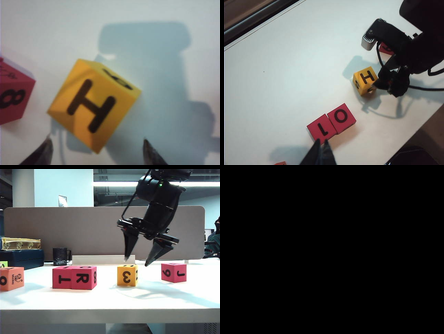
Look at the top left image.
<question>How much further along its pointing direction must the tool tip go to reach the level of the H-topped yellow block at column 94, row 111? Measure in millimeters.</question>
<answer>Around 14mm</answer>
